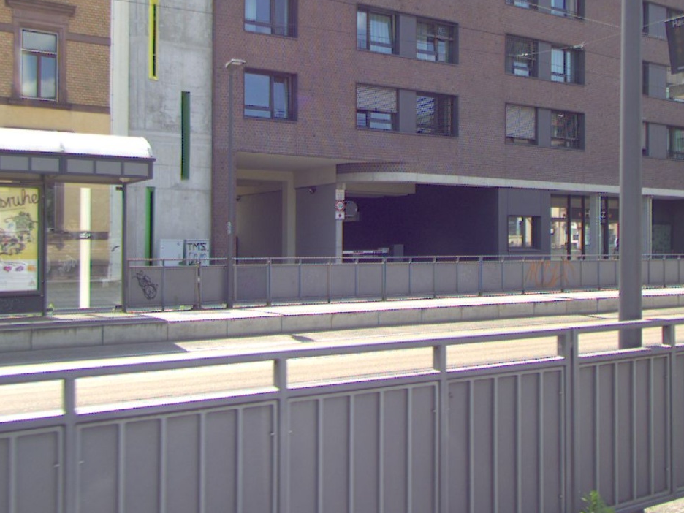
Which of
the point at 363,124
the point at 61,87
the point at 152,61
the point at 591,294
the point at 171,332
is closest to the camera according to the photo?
the point at 171,332

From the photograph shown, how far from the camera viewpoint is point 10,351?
33.2 ft

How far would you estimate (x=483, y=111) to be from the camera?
30.3m

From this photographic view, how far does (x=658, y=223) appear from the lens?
40573 mm

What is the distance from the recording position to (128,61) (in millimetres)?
22931

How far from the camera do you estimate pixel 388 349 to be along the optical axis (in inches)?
403

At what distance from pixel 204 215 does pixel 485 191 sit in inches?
509

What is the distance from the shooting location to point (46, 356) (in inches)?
386

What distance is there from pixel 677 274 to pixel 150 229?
18.9 metres

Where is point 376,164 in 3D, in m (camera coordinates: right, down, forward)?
(1.35, -3.46, 28.09)

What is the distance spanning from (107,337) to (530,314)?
8.42 m

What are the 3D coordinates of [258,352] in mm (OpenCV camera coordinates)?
(-1189, 1304, 10268)

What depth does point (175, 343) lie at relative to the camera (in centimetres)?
1098

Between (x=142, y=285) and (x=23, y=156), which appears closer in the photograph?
(x=23, y=156)

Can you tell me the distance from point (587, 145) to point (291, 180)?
14046 mm

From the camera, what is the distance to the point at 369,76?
1077 inches

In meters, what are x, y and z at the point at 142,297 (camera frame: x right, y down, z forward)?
(-3.74, 0.74, 13.47)

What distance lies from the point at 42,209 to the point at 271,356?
543 centimetres

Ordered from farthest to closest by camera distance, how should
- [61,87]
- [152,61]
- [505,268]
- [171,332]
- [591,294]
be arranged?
[152,61] > [61,87] > [505,268] > [591,294] > [171,332]

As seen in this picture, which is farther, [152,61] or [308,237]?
[308,237]

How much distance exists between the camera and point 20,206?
40.3ft

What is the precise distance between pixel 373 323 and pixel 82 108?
13.6 m

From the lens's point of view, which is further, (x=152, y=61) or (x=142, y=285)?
(x=152, y=61)
